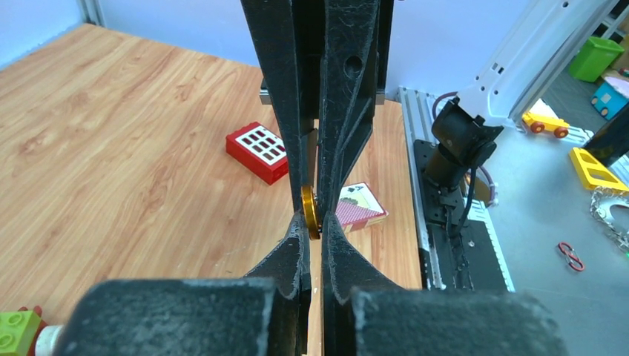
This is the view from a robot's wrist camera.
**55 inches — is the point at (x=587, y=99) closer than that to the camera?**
no

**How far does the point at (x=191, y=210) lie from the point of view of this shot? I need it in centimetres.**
~42 centimetres

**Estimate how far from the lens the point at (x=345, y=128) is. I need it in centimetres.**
~15 centimetres

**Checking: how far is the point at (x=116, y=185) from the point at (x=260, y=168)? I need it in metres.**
~0.19 metres

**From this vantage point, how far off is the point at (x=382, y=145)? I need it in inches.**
~24 inches

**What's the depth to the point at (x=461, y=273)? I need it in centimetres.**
~44 centimetres

